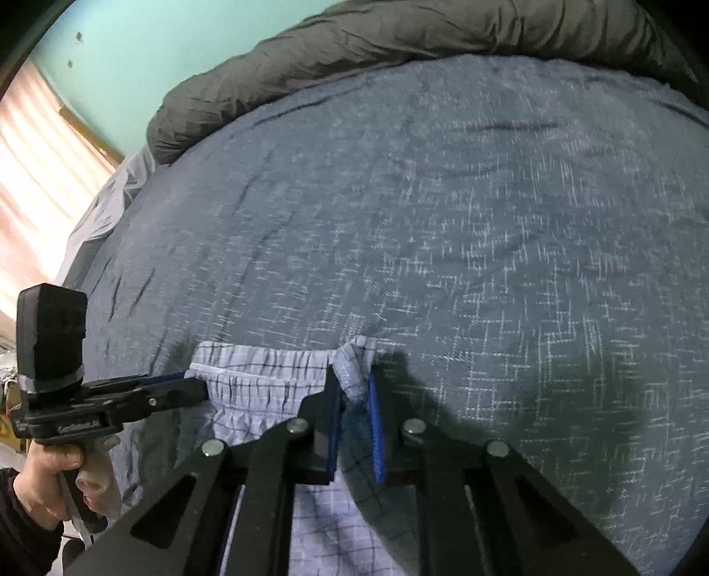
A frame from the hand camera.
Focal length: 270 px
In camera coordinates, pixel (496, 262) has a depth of 14.7 cm.
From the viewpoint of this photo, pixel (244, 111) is 55.8 cm away.
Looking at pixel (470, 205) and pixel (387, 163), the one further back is pixel (387, 163).
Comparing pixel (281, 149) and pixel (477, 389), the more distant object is pixel (281, 149).
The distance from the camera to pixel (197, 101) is 54.6 cm.
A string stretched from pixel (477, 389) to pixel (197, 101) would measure 94.6 cm.
